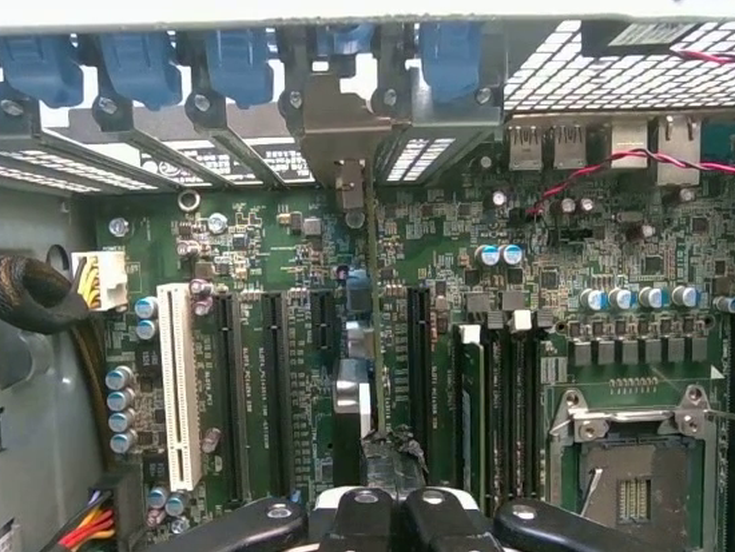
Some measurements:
In the real scene, the surface at <22, 239> and the surface at <543, 7> are separated by 185 mm, point to point.
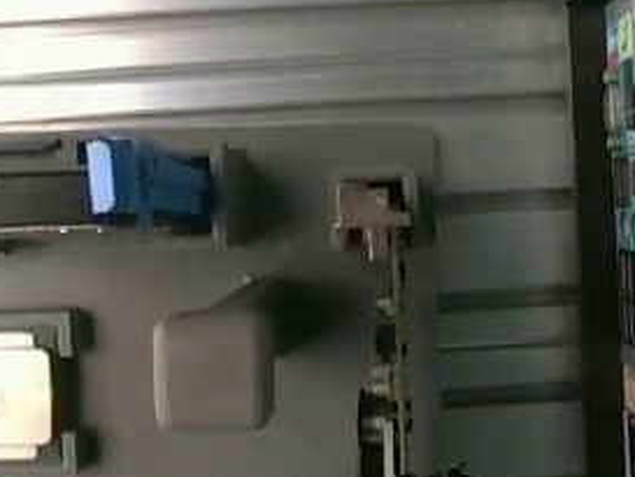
In the real scene, the surface at <424, 143> and the surface at <257, 31> are separated by 82 mm, point to point.
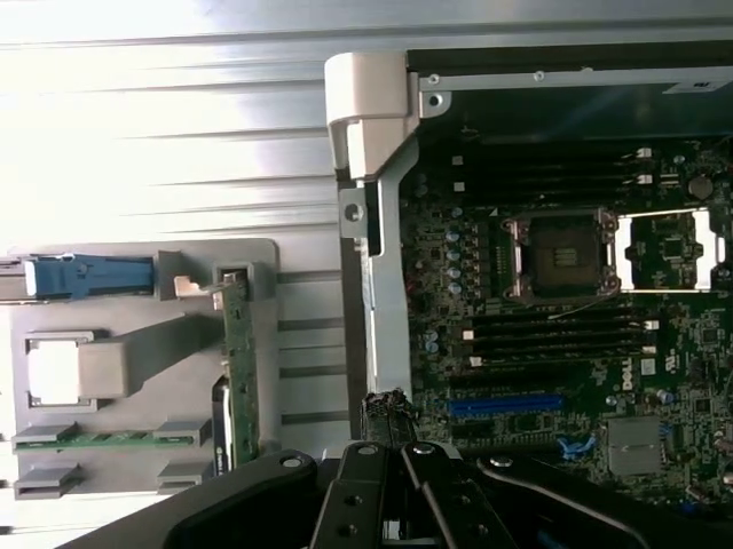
In the real scene, the surface at <690, 472> and the surface at <548, 368> are separated by 153 mm, point to point.
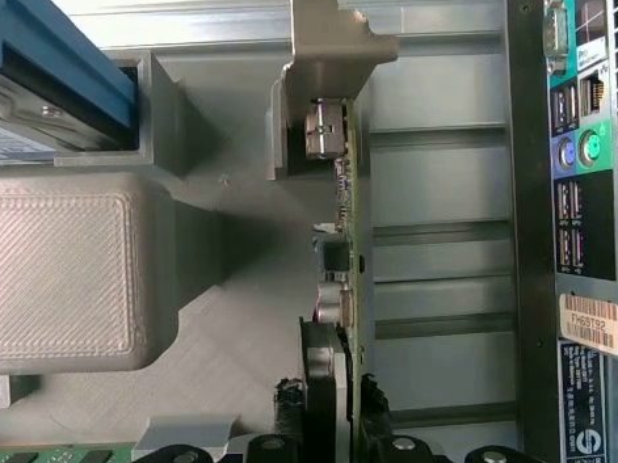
In the real scene, the surface at <129, 308> and the surface at <560, 236> are separated by 178 mm, point to point.
